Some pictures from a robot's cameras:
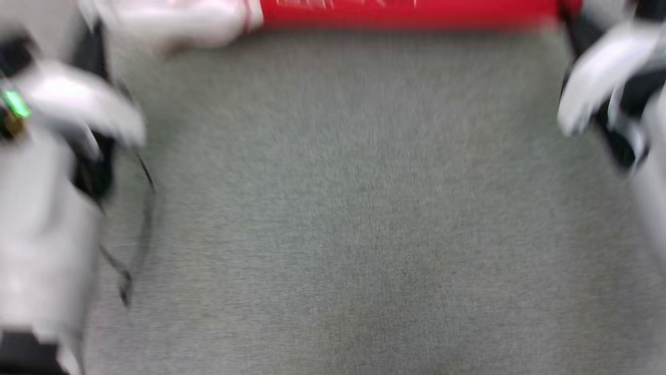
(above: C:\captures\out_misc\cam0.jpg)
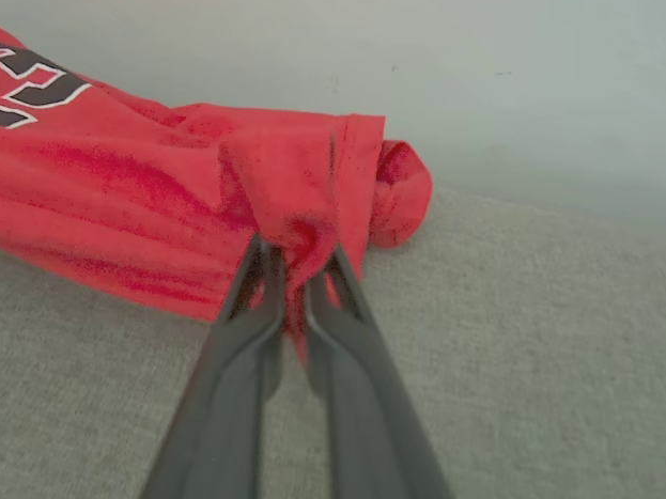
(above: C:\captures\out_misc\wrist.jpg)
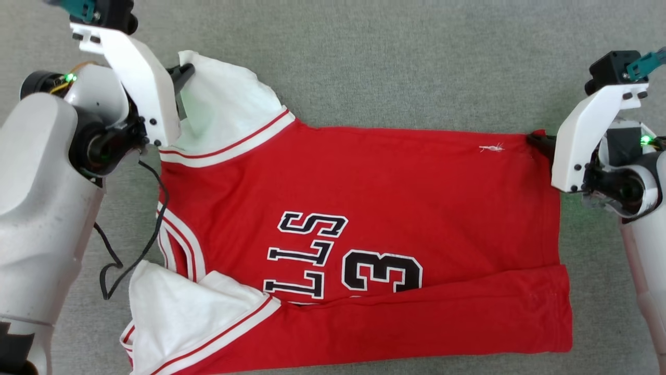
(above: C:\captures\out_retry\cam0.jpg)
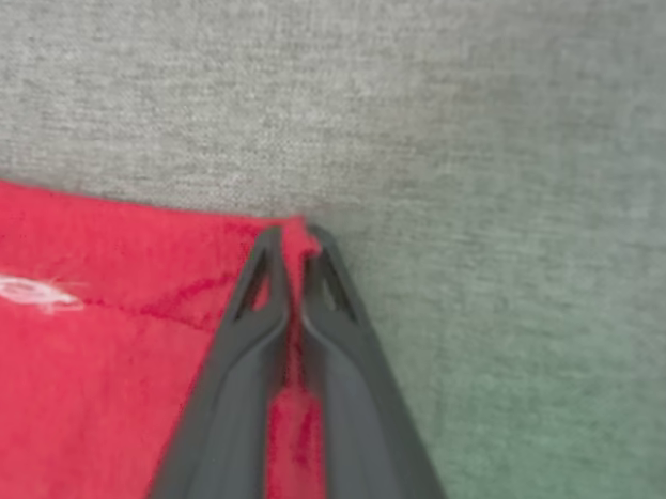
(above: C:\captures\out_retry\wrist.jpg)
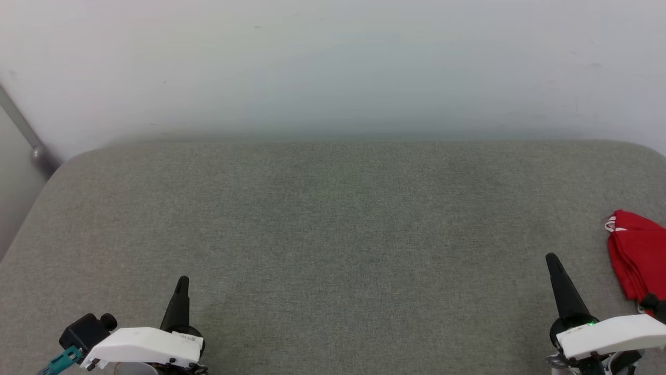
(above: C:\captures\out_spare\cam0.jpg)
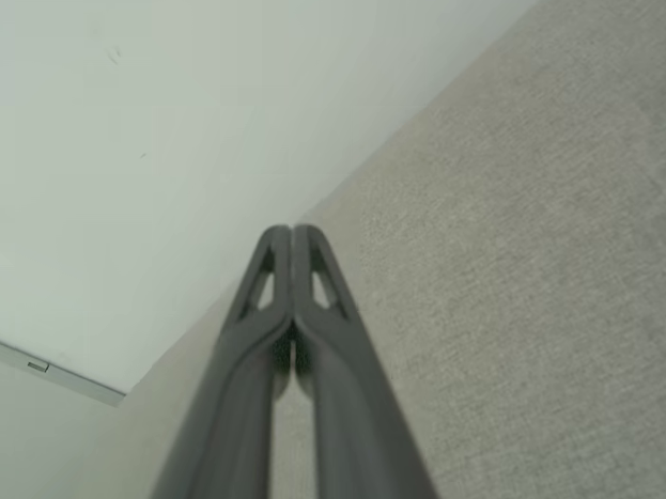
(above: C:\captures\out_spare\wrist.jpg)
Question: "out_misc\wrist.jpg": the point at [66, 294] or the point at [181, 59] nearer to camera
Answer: The point at [66, 294].

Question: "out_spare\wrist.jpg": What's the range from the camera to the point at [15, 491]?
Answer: Approx. 34.2 inches.

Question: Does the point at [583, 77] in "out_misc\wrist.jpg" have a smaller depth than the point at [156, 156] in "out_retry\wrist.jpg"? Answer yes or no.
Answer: No.

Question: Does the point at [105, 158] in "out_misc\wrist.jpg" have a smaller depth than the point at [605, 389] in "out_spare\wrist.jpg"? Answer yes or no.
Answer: Yes.

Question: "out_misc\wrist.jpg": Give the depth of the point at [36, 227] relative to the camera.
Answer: Approx. 6.3 inches.

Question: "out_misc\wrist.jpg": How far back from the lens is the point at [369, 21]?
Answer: Approx. 13.1 inches.

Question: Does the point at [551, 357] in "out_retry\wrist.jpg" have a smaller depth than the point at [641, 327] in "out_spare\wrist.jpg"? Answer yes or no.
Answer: Yes.

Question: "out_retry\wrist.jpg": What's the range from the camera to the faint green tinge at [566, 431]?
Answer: Approx. 3.9 inches.

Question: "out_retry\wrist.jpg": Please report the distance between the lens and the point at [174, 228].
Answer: Approx. 4.0 inches.

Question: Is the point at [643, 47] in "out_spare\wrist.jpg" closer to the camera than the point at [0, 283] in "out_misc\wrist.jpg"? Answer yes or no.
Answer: No.

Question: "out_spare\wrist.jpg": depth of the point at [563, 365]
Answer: Approx. 8.5 inches.

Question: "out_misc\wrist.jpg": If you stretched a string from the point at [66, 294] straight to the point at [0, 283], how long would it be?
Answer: Approx. 1.1 inches.

